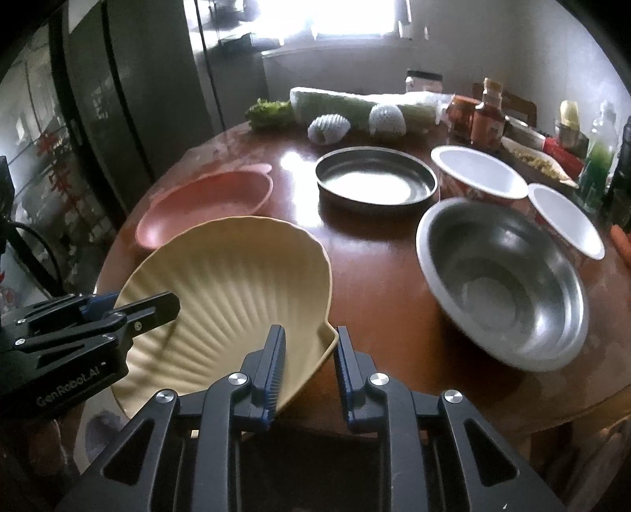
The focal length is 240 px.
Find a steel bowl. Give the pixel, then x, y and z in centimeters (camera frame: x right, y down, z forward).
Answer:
[505,284], at (15.8, 1.2, 15.2)

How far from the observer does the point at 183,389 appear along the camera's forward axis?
115 mm

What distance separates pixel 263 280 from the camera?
0.157 m

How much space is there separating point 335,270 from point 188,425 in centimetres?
14.6

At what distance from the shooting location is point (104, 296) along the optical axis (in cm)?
12.1

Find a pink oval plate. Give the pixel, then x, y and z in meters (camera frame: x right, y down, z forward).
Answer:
[205, 205], at (-0.125, -0.075, 0.262)

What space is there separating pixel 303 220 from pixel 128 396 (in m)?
0.204

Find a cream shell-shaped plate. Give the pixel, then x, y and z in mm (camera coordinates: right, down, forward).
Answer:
[237, 284], at (-50, 10, 160)

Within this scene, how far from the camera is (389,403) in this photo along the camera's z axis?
0.211 feet

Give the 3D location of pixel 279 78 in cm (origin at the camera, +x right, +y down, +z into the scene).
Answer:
(-18.8, -110.9, 108.7)

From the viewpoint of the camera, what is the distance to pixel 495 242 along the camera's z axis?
158 millimetres

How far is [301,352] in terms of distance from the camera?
11.9 cm

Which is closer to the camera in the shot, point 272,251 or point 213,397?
point 213,397

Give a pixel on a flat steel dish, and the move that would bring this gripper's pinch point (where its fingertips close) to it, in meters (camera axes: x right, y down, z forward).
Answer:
(375, 181), offset (0.074, -0.139, 0.136)

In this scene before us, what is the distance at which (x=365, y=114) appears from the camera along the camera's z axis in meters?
0.362

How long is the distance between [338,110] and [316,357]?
43.2cm

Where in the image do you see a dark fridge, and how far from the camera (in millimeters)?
(138, 99), 670 millimeters

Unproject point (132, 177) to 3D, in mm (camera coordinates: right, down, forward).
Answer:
(-1009, -517, 1030)

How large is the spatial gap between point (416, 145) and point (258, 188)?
11.50 inches

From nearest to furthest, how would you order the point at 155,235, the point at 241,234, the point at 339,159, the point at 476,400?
the point at 476,400 < the point at 241,234 < the point at 155,235 < the point at 339,159

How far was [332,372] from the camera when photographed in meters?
0.134

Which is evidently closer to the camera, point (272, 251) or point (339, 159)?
point (272, 251)
